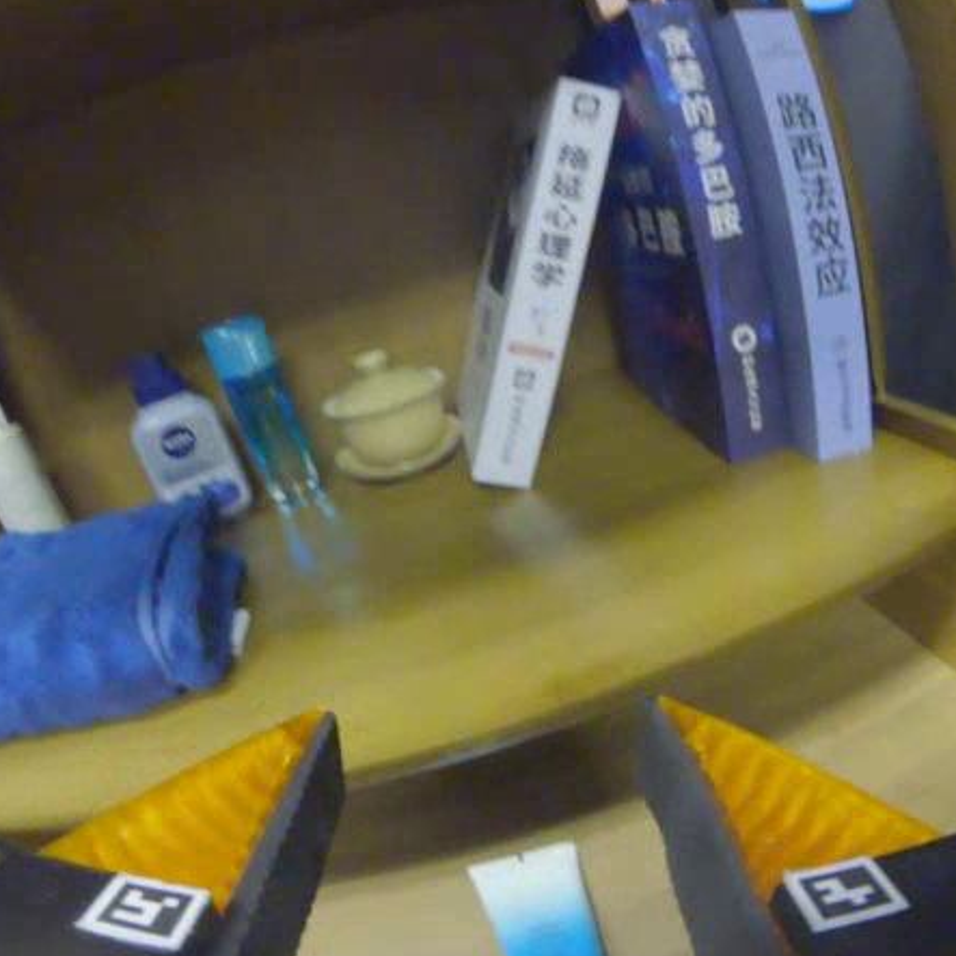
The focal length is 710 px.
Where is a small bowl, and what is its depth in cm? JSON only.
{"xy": [380, 413], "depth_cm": 42.5}
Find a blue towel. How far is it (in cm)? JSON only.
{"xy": [74, 633], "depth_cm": 24.9}
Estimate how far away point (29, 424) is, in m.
0.471
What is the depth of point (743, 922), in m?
0.067
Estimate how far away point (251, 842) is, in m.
0.088
